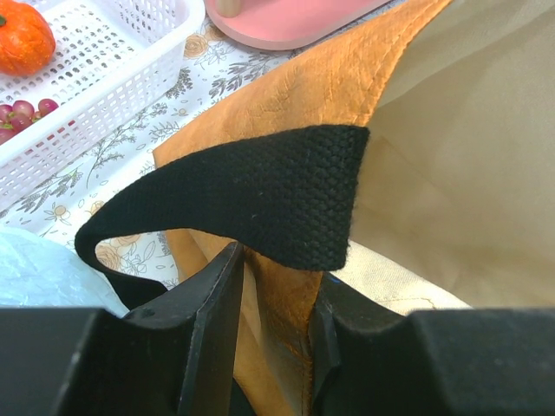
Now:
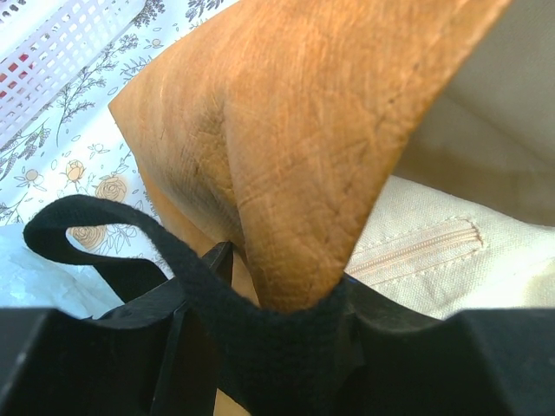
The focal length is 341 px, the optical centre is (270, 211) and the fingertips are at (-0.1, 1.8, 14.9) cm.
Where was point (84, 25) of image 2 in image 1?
[130, 95]
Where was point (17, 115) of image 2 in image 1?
[60, 159]
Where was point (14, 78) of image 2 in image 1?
[69, 130]
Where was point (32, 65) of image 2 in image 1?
[85, 122]
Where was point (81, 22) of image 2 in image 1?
[129, 92]
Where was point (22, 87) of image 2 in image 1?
[72, 137]
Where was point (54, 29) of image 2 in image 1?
[109, 97]
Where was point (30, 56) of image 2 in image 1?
[86, 115]
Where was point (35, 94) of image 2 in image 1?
[79, 144]
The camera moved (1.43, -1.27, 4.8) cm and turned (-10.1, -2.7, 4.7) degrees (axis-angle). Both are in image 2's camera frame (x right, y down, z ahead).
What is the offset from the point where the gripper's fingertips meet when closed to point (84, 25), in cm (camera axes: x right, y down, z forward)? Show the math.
In image 1: (130, 95)
Lens distortion: small
Corrected for the turn = (130, 95) rotated by (10.1, 2.7, -4.7) degrees = (127, 38)
Shift in x = 127 - 84 = 43 px
Pixels from centre = 127 - 270 = -143 px
Depth = (focal length × move right - pixels from centre × move ahead) / shift = (341 × 1.43 - (-143) × 4.8) / 43 = (487.63 - (-686.4)) / 43 = 1174.03 / 43 = 27.3 cm
Right of the camera ≈ -15.2 cm
Down from the camera ≈ -15.1 cm
From the fingertips = (right, down, depth) - fingertips = (-15.2, -15.1, 27.3) - (-0.1, 1.8, 14.9) = (-15.1, -16.9, 12.4) cm
If I closed now, would that point be between the fingertips? no
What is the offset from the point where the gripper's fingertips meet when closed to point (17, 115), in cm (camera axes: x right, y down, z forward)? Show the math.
In image 1: (60, 159)
Lens distortion: small
Corrected for the turn = (60, 159) rotated by (10.1, 2.7, -4.7) degrees = (68, 115)
Shift in x = 68 - 17 = 51 px
Pixels from centre = 68 - 270 = -202 px
Depth = (focal length × move right - pixels from centre × move ahead) / shift = (341 × 1.43 - (-202) × 4.8) / 51 = (487.63 - (-969.6)) / 51 = 1457.23 / 51 = 28.6 cm
Right of the camera ≈ -21.5 cm
Down from the camera ≈ -8.1 cm
From the fingertips = (right, down, depth) - fingertips = (-21.5, -8.1, 28.6) - (-0.1, 1.8, 14.9) = (-21.4, -9.9, 13.7) cm
If I closed now, would that point be between the fingertips? no
